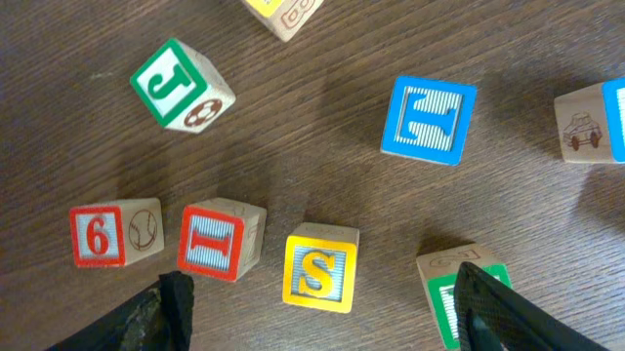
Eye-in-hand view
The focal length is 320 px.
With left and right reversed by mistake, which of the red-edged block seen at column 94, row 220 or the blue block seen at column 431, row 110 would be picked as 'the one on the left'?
the blue block
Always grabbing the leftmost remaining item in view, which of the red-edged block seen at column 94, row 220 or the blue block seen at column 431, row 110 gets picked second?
the blue block
